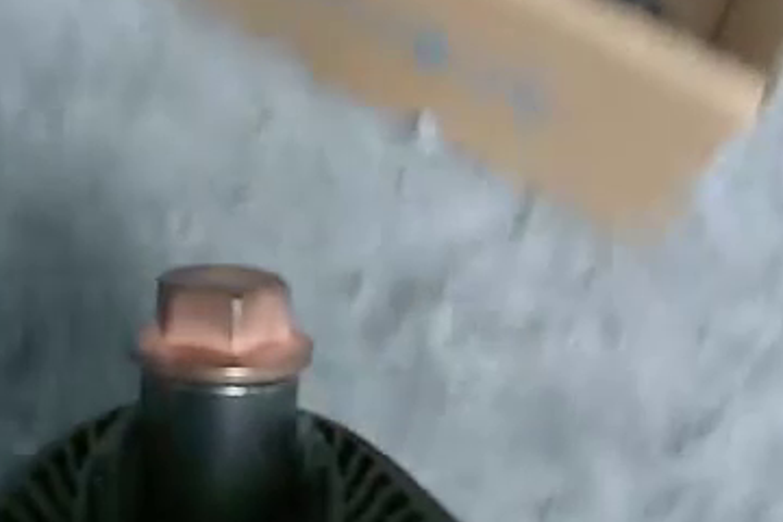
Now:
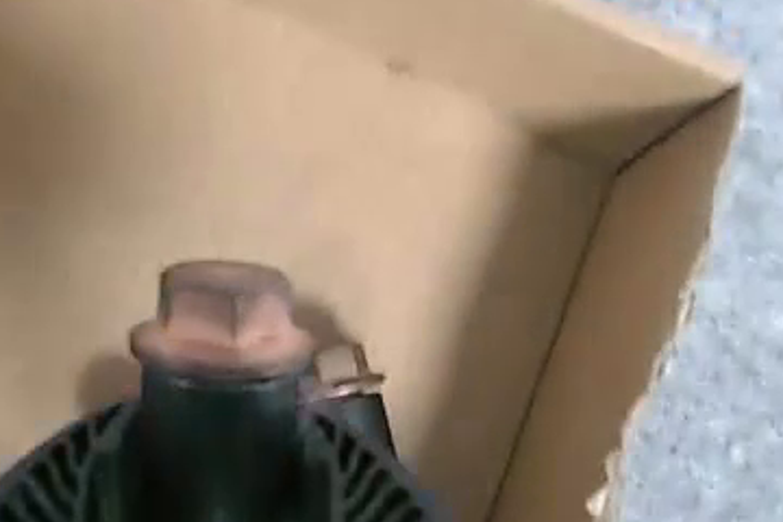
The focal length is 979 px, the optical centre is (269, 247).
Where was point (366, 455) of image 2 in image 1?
on the gripper
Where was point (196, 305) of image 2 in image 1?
moved
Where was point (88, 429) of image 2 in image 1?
on the gripper
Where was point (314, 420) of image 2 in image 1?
on the gripper
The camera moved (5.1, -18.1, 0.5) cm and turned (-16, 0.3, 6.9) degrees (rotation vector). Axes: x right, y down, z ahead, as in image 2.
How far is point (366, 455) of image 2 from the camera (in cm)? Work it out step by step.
In image 1: it moves with the camera, so can't triangulate
Depth by eye ≈ 11.5 cm
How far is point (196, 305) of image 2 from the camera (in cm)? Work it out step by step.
In image 1: it moved, so can't triangulate
Depth by eye ≈ 11.4 cm
